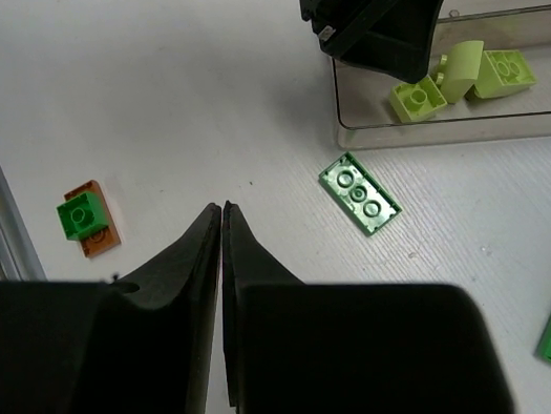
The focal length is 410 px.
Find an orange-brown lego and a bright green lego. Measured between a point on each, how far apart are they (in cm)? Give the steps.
Orange-brown lego: at (107, 237), depth ≈ 36.7 cm
Bright green lego: at (347, 182), depth ≈ 34.1 cm
Gap in the image plane ≈ 21.4 cm
Depth gap = 36.7 - 34.1 = 2.6 cm
Straight-line distance = √(gap in the image plane² + depth gap²) = √(21.4² + 2.6²) = 21.6 cm
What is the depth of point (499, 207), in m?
0.321
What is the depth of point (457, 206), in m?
0.327
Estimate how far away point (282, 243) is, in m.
0.346
